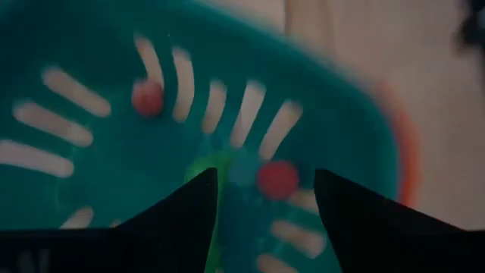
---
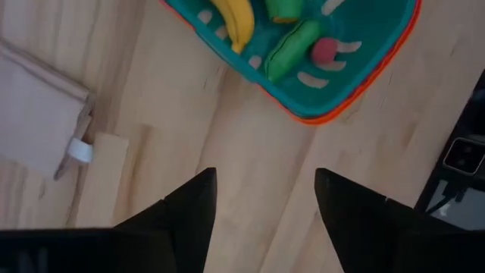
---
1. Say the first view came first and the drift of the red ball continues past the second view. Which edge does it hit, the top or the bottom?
the top
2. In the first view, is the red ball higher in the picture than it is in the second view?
no
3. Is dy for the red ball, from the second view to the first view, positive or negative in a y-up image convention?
negative
